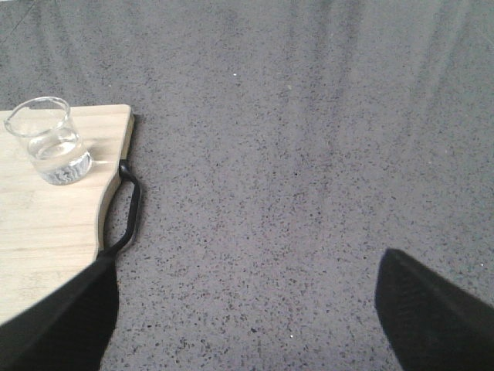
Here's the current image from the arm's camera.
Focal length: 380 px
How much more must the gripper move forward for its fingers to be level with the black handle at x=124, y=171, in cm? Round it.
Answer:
23 cm
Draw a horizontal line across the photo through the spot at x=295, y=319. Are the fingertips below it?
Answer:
no
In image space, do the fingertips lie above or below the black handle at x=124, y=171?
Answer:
below
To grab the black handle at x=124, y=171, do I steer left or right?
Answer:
left
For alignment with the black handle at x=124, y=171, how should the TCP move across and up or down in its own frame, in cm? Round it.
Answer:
left: 11 cm / down: 5 cm
